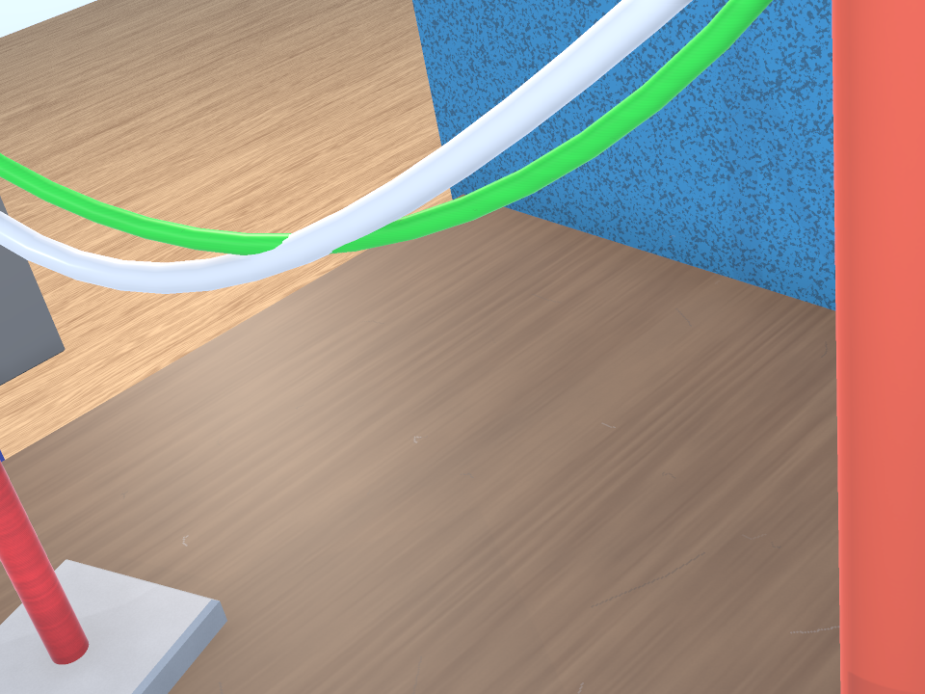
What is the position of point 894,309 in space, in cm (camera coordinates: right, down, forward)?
(7.4, -0.6, 20.9)

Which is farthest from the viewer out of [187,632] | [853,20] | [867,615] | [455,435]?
[455,435]

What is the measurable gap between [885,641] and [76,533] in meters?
0.40

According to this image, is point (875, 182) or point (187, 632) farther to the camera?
point (187, 632)

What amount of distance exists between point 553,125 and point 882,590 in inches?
18.37

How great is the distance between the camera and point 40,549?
0.44 metres

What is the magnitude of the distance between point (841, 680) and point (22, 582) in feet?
0.96

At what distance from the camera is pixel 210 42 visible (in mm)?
4095

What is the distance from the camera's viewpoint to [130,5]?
468.6 centimetres

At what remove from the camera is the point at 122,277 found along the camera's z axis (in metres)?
0.32

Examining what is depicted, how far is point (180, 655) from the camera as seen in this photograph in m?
0.46

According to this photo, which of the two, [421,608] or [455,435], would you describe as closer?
[421,608]

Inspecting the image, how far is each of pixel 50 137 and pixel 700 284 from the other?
3.30 metres

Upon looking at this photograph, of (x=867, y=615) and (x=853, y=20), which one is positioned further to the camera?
(x=867, y=615)

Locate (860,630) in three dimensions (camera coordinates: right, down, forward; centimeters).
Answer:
(8.4, 6.0, 25.7)

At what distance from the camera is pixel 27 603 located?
0.44 metres

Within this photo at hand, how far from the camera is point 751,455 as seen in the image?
0.52 metres

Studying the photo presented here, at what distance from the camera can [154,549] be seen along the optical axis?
532mm

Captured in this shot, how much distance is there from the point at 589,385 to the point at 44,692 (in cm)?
27.2

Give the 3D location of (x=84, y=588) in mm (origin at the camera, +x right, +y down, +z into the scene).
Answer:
(-154, 98, 496)

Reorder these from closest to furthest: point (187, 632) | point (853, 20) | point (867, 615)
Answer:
point (853, 20)
point (867, 615)
point (187, 632)

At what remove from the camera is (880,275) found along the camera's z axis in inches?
8.16

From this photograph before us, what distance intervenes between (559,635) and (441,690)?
4.8cm
